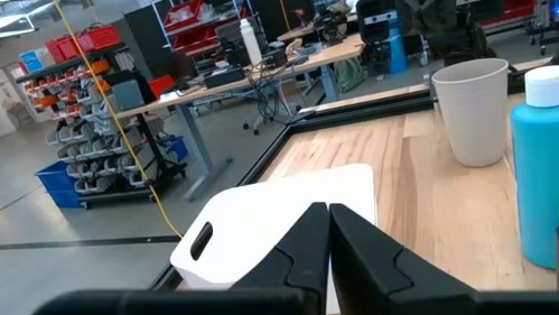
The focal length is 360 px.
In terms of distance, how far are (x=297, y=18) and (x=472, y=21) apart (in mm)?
4427

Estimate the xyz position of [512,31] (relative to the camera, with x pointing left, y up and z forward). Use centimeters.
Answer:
(-261.8, 140.9, 392.4)

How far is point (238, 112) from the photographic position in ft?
15.53

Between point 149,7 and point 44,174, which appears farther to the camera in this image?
point 149,7

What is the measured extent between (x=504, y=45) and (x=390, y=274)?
173.10 inches

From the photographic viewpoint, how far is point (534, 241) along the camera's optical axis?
0.936ft

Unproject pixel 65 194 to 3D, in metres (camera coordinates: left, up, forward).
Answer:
(1.949, -0.339, 3.380)

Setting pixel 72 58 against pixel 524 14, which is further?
pixel 524 14

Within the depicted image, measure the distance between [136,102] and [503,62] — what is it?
2.50 meters

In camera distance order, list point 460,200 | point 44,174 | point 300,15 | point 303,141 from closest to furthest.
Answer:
point 460,200 < point 303,141 < point 44,174 < point 300,15

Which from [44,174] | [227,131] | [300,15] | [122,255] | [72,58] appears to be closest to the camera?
[122,255]

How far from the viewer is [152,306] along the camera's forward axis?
0.04m

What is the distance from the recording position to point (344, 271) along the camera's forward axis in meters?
0.08

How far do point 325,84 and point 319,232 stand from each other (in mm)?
2287

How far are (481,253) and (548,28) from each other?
159.20 inches

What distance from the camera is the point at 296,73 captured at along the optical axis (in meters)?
2.07

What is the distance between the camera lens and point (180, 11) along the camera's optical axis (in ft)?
15.88

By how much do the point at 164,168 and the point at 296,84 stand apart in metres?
1.94

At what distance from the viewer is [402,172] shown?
51.0 centimetres

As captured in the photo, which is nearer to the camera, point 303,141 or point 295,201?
point 295,201

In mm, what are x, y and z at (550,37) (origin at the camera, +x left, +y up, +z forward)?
(-2644, 1169, 3384)

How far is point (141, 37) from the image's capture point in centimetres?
511.5

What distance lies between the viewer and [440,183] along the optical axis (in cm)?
45.1
